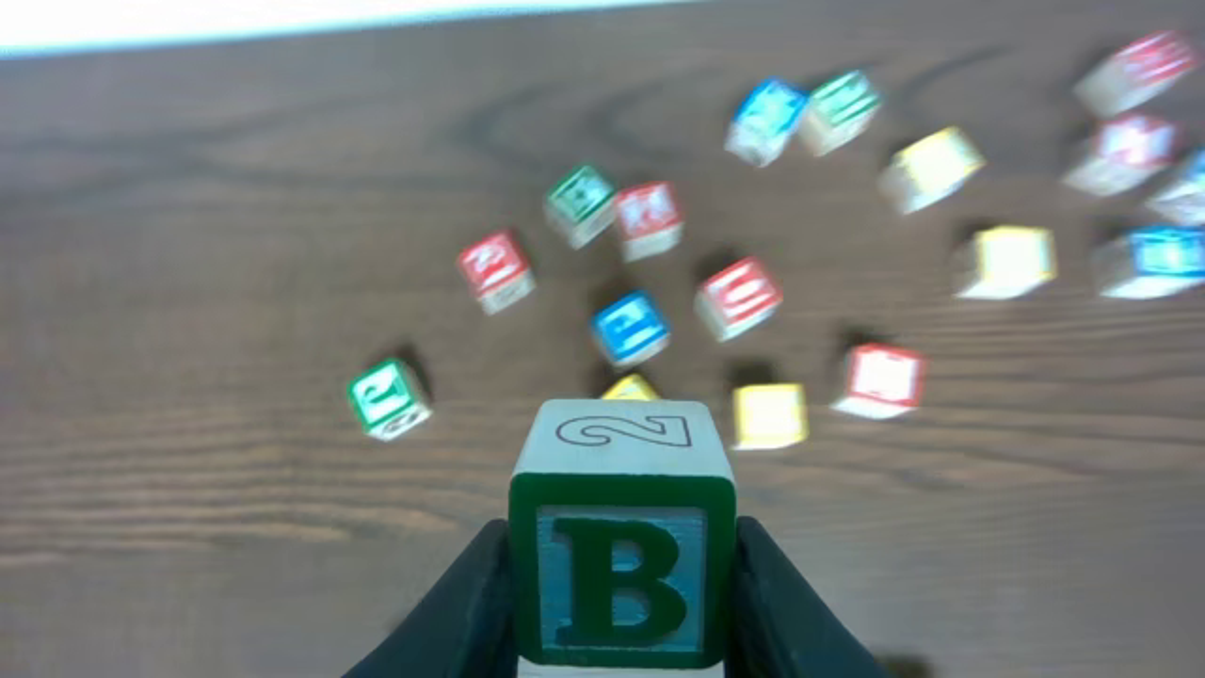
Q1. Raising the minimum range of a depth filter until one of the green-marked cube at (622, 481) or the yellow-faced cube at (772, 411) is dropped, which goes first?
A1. The green-marked cube

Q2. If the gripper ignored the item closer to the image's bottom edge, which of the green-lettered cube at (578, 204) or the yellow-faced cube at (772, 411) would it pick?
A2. The green-lettered cube

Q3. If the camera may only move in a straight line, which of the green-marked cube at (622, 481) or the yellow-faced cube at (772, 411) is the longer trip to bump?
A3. The yellow-faced cube

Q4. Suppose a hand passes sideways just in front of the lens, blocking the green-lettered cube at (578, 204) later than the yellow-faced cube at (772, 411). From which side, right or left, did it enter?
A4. Right

